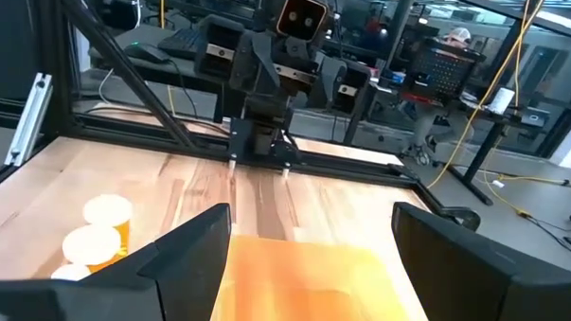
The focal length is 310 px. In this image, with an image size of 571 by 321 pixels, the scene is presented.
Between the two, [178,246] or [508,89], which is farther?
[508,89]

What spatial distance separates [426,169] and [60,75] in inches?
124.36

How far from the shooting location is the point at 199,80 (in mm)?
905

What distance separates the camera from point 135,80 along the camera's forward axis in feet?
1.729

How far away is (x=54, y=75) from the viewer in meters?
0.488

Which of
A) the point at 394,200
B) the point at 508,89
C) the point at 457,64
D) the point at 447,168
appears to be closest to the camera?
the point at 394,200

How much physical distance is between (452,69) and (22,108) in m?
2.389

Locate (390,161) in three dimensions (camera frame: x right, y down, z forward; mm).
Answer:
(280, 3, 817)

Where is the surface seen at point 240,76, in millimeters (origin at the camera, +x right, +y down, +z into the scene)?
(-44, -82, 300)

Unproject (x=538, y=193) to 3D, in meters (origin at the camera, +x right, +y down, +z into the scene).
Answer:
(2.842, 0.373, 3.407)

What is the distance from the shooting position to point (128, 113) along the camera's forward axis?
0.656 meters

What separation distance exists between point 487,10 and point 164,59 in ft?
13.101

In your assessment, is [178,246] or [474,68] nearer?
[178,246]

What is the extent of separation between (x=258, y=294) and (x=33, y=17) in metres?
0.505

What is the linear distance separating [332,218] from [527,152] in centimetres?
493.8

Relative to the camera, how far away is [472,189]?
2.961 metres

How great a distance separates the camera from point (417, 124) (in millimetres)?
3029

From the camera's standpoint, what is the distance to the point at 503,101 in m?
2.557

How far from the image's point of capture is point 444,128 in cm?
322.4

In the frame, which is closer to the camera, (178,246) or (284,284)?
(178,246)

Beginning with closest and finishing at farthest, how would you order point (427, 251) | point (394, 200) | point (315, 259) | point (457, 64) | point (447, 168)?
point (427, 251) < point (315, 259) < point (394, 200) < point (457, 64) < point (447, 168)

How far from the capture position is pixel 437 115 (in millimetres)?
2844

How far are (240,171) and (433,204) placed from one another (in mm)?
404
